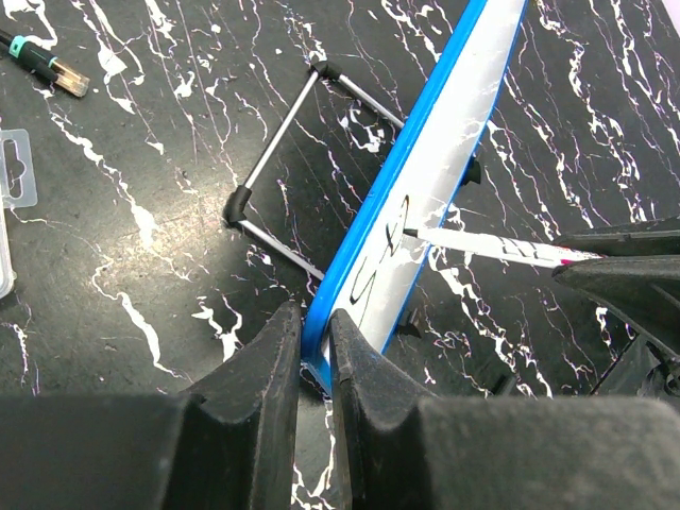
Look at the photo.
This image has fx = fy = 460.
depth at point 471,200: 419 mm
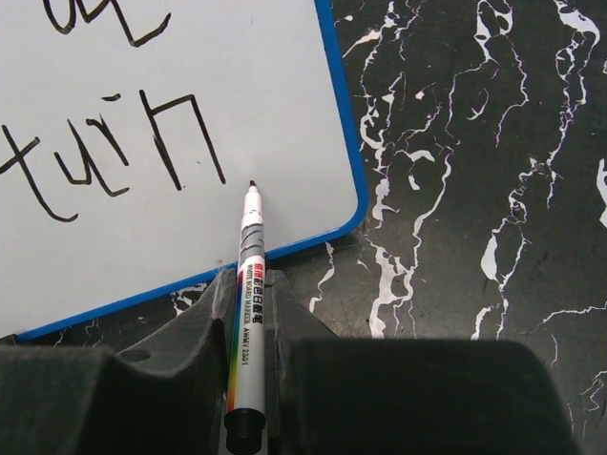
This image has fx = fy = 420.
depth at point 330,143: 200 mm
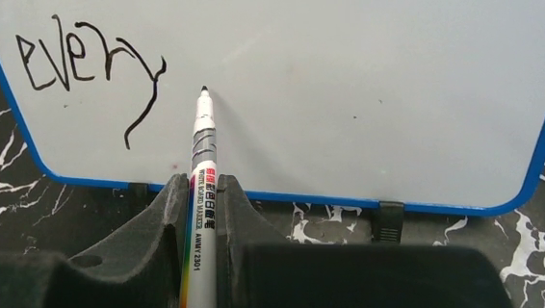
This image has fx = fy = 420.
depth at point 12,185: 309 mm
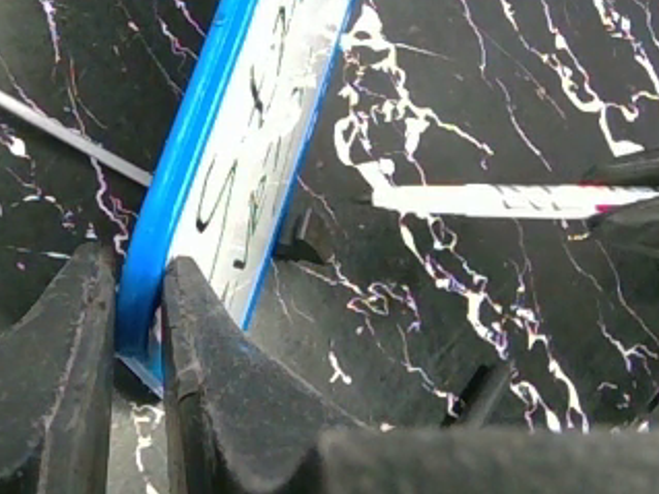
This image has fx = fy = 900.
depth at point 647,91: 518 mm
